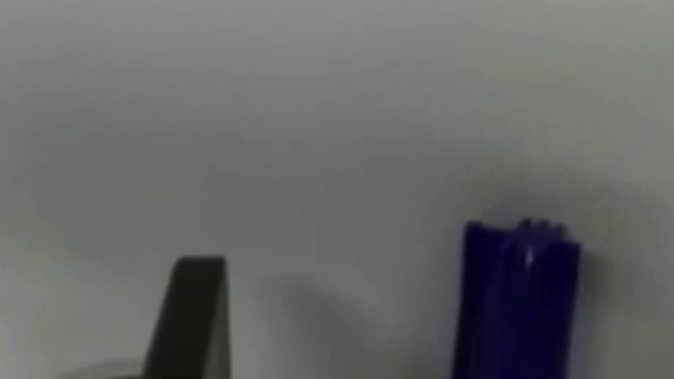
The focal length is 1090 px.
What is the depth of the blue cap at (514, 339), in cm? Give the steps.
Physical size ≈ 1.9 cm
Opposite edges: (456, 334), (569, 344)
Size in pixels = √((569 - 456)² + (344 - 334)²) = 113 px
Depth = focal length · physical size / size in pixels = 1090 · 1.9 / 113 = 18.3 cm
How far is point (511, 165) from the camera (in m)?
0.177
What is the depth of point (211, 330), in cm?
13.4
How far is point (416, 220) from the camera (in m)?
0.181
